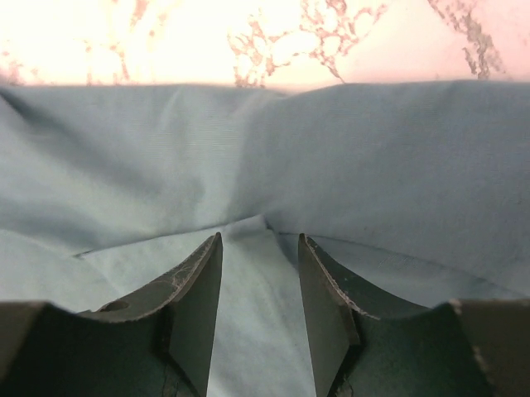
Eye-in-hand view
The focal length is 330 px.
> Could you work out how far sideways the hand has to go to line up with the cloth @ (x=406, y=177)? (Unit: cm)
That's 6.6 cm right.
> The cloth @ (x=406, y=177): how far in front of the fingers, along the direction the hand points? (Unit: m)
The cloth @ (x=406, y=177) is 0.020 m ahead.
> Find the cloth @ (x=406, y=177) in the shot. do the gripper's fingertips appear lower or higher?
In the shot, the gripper's fingertips appear lower than the cloth @ (x=406, y=177).
